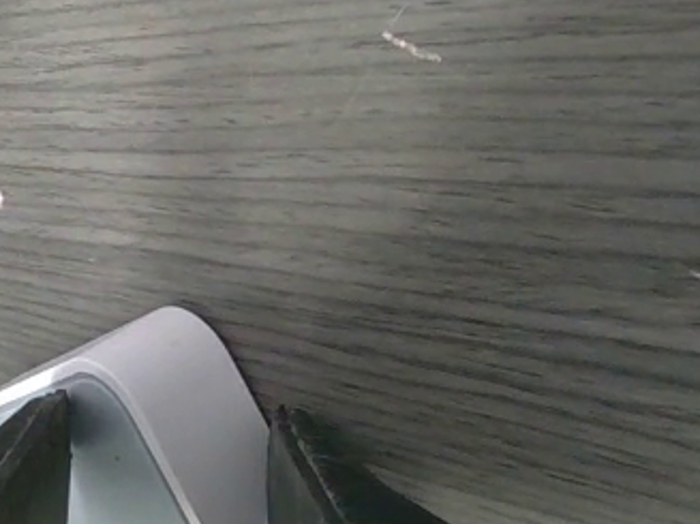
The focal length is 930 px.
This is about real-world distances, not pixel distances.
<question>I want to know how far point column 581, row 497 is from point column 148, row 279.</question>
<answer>0.078 metres.</answer>
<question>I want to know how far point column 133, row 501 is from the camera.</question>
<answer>0.142 metres.</answer>
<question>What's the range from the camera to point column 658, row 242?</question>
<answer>0.110 metres.</answer>
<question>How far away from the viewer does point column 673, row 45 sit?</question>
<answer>0.102 metres.</answer>
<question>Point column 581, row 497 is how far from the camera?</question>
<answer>0.126 metres.</answer>
